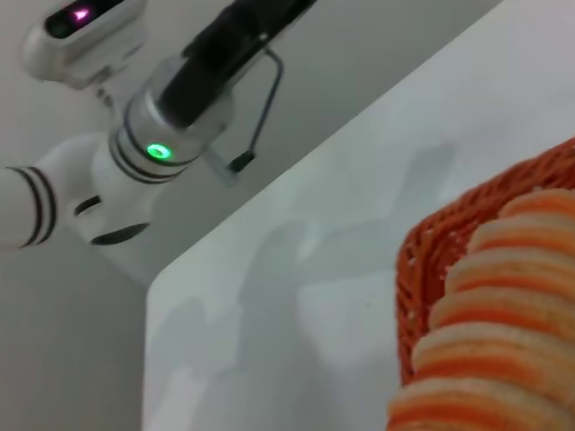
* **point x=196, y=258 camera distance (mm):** 769
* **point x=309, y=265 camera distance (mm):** 621
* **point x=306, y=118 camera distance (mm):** 1002
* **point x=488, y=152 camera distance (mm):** 566
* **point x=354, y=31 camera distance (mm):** 944
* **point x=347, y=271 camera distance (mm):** 581
